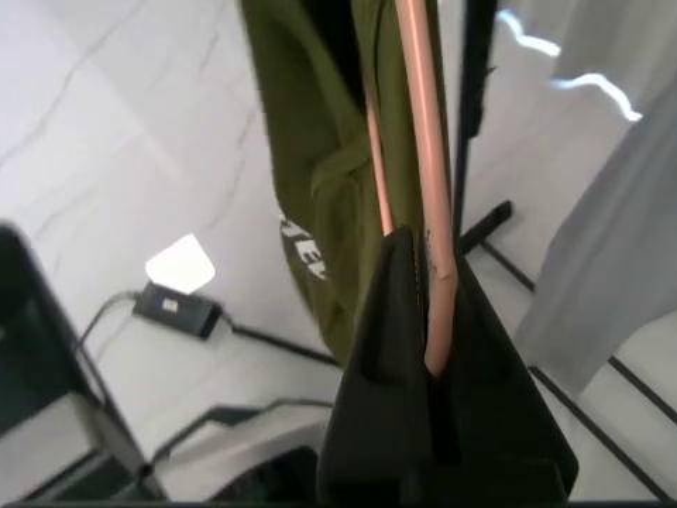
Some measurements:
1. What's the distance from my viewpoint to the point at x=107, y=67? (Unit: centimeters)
172.3 centimeters
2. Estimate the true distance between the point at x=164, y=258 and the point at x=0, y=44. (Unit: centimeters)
130.0 centimeters
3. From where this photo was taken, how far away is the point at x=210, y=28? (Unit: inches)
68.4 inches
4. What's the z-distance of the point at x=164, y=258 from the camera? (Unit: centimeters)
130.5 centimeters
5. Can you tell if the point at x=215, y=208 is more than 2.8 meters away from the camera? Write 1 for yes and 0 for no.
0
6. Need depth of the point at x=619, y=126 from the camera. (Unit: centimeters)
124.7 centimeters
